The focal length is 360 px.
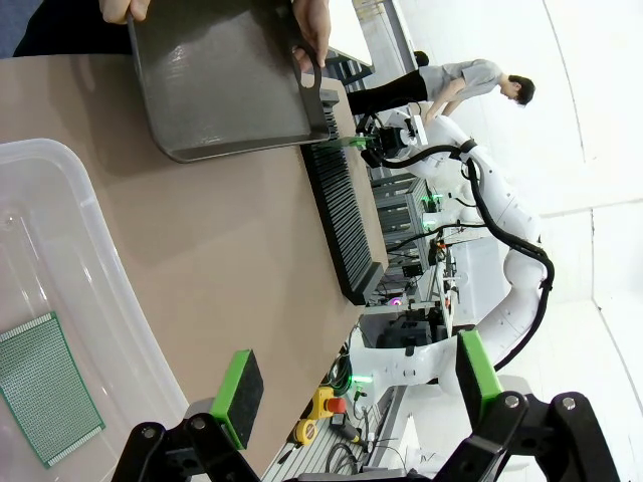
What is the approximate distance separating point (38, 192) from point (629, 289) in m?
5.53

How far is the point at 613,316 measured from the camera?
10.792 ft

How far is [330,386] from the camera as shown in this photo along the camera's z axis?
91.8 cm

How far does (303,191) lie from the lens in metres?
0.71

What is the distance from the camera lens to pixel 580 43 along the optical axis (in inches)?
113.19

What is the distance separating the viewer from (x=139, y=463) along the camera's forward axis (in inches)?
3.00

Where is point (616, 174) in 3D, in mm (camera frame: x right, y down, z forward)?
(3504, -859, 3257)

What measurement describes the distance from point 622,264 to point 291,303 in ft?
16.08

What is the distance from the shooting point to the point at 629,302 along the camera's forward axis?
334.5cm

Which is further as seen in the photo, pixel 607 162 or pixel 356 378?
pixel 607 162

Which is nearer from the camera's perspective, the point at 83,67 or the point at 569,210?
the point at 83,67

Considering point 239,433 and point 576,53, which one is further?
point 576,53

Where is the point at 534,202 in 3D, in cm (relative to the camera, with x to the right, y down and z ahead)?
(254.5, -52.6, 381.7)

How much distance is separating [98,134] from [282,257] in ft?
1.19

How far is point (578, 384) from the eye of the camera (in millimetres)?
2692

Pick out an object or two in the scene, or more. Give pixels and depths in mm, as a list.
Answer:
- box [60,261]: 242 mm

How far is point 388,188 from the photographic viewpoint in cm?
302.7

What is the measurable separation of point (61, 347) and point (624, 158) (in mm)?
4906
